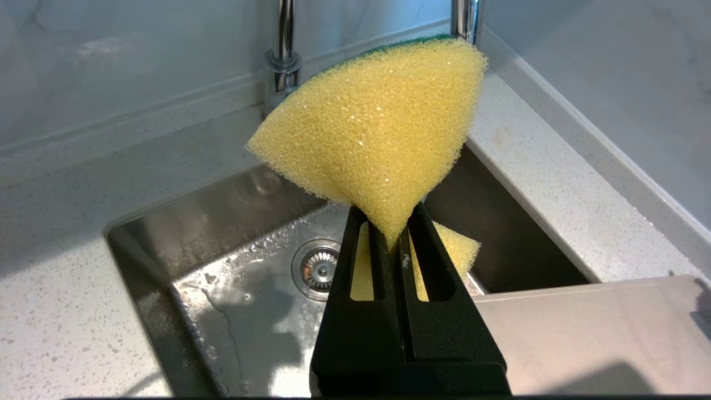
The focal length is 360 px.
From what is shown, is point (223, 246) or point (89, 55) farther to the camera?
point (223, 246)

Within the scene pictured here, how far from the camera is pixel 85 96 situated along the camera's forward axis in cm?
38.2

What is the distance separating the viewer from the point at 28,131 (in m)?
0.381

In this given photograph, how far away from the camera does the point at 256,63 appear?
1.500 ft

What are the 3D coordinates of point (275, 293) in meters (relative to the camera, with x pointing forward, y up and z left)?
(0.551, -0.135, 0.126)

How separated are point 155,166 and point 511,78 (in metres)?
0.538

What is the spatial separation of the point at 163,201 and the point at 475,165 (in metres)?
0.404

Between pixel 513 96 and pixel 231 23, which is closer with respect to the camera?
pixel 231 23

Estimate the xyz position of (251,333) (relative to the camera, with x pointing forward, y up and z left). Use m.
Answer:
(0.514, -0.184, 0.153)

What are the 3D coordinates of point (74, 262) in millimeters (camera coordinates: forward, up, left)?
(367, -59, 293)

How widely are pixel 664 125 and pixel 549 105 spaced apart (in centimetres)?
14.3

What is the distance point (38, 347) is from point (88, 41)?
0.963 feet

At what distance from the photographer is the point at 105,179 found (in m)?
0.413

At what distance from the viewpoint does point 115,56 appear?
36.7cm

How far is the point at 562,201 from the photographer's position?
0.480m

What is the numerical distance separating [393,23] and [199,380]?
0.544m

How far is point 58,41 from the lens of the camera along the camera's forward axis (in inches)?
13.07

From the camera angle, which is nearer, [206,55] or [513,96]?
[206,55]

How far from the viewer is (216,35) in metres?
0.404

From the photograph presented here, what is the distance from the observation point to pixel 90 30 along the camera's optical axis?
0.338m

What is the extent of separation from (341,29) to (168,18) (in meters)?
0.214
